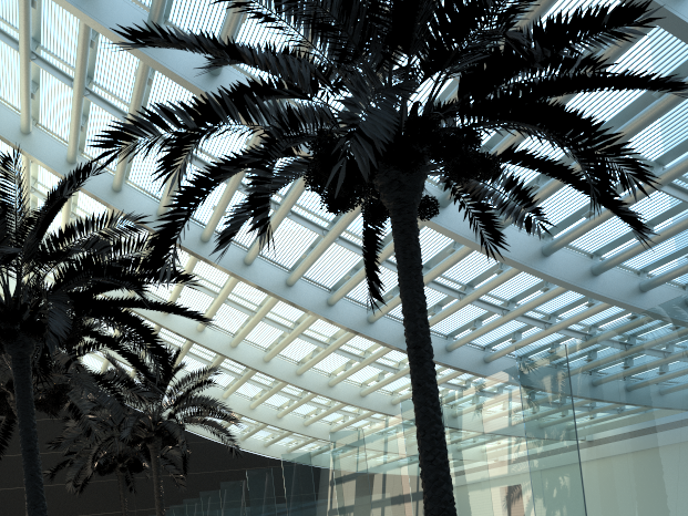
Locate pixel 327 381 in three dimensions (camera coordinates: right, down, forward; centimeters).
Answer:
(-49, 337, 2696)

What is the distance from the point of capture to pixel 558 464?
817 cm

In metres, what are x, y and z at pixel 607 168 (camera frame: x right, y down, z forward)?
(2.09, -0.70, 7.89)

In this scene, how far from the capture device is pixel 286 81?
892 cm

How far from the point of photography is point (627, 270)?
54.5 feet

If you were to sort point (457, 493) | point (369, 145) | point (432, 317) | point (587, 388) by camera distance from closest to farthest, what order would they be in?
point (369, 145), point (587, 388), point (457, 493), point (432, 317)

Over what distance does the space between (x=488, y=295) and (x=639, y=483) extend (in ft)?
38.3

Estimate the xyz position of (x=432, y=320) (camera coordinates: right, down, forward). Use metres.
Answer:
(1.82, 1.26, 20.11)

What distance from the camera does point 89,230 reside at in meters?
13.9

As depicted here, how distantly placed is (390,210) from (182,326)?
58.7ft

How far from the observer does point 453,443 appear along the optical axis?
10.8 metres

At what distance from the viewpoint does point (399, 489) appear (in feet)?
40.5

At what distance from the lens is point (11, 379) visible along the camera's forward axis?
18461mm

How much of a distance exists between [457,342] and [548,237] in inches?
216

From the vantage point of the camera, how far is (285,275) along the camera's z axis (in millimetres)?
20977

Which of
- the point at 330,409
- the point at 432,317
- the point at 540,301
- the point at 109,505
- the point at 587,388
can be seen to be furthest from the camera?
the point at 109,505

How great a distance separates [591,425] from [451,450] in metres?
2.96

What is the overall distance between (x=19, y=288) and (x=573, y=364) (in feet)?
25.3

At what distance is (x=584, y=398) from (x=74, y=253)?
7087 millimetres

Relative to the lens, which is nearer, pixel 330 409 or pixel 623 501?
pixel 623 501

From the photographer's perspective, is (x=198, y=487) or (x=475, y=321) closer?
(x=475, y=321)

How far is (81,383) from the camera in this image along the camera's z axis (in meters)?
18.5

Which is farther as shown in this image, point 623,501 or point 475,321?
point 475,321
